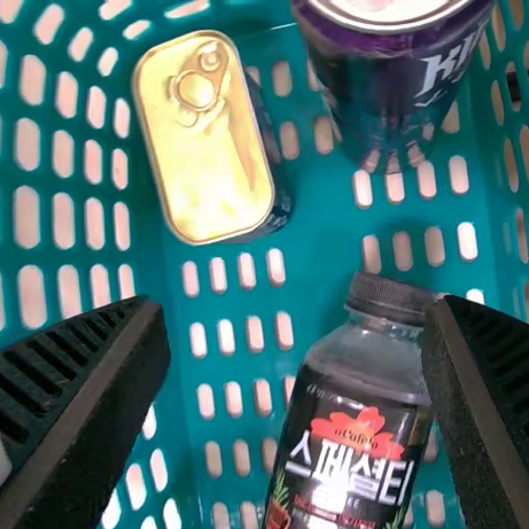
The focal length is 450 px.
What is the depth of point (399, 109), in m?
0.14
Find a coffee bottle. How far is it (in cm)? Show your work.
Position in the image: (344, 460)
Endpoints: (290, 405), (426, 441)
Apparent size = sqrt((426 - 290)^2 + (441 - 405)^2) = 141 px
Actual size ≈ 6.2 cm
Depth = focal length * actual size / apparent size = 450 * 6.2 / 141 = 19.8 cm
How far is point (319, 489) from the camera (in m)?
0.19
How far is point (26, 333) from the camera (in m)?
0.18
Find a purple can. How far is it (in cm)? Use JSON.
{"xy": [390, 86], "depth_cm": 12.7}
